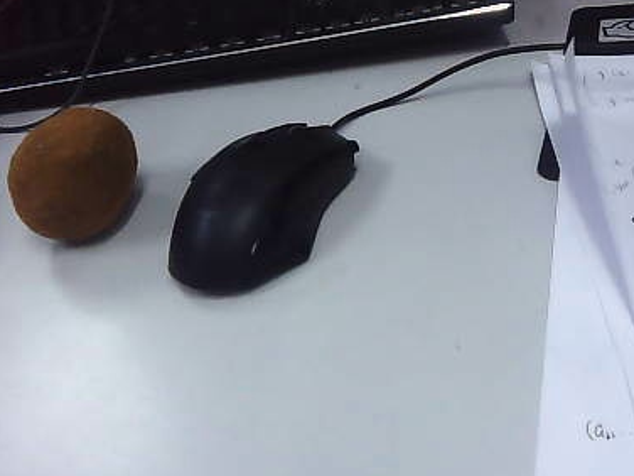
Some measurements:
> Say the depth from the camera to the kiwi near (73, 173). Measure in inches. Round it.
Approximately 14 in
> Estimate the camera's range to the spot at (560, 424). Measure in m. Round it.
Approximately 0.26 m
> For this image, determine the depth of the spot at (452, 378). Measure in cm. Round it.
Approximately 28 cm
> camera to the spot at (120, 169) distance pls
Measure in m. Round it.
Approximately 0.39 m
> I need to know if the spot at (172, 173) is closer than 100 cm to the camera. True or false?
True
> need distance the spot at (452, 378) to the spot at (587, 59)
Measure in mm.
Approximately 257 mm
